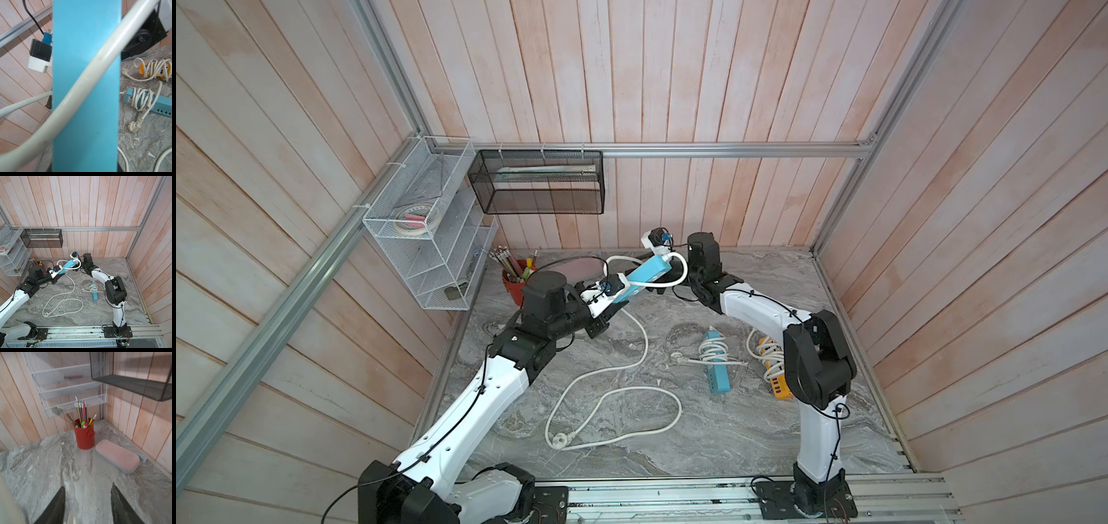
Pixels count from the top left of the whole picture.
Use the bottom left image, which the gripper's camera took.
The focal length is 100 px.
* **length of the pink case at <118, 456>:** 17.8cm
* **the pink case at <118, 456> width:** 7.5cm
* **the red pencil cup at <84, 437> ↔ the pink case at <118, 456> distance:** 15.8cm
